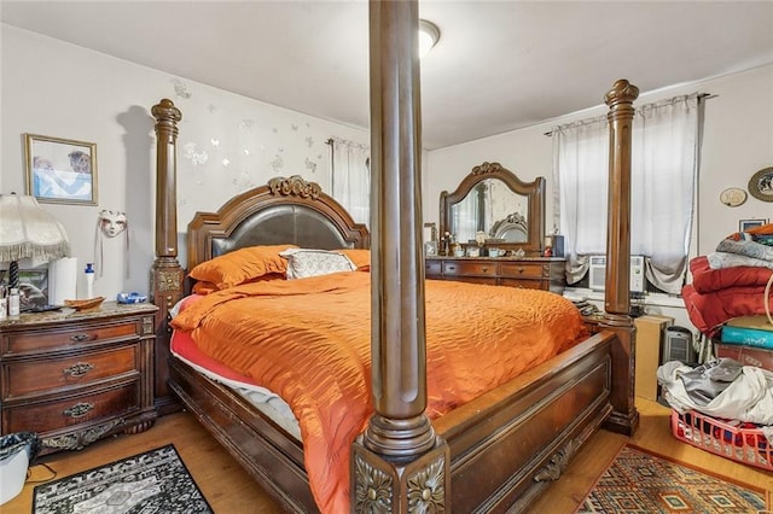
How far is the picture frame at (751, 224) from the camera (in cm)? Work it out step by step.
Edges: (738, 224), (767, 223)
True span ≈ 21.6 cm
Span in pixels = sqrt((767 - 738)^2 + (224 - 223)^2) = 29 px
Focal length ≈ 370 px
Distance from the camera = focal length * true span / span in pixels = 370 * 21.6 / 29 = 275.6 cm
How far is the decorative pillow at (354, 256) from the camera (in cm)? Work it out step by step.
Edges: (336, 249), (369, 250)
True span ≈ 28.5 cm
Span in pixels = sqrt((369 - 336)^2 + (250 - 249)^2) = 33 px
Distance from the camera = focal length * true span / span in pixels = 370 * 28.5 / 33 = 319.5 cm
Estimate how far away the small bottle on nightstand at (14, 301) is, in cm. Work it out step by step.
Edges: (14, 287), (14, 318)
True span ≈ 15.8 cm
Span in pixels = 318 - 287 = 31 px
Distance from the camera = focal length * true span / span in pixels = 370 * 15.8 / 31 = 188.6 cm
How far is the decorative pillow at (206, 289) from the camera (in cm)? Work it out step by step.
Edges: (193, 285), (218, 290)
True span ≈ 17.2 cm
Span in pixels = sqrt((218 - 193)^2 + (290 - 285)^2) = 25 px
Distance from the camera = focal length * true span / span in pixels = 370 * 17.2 / 25 = 254.6 cm
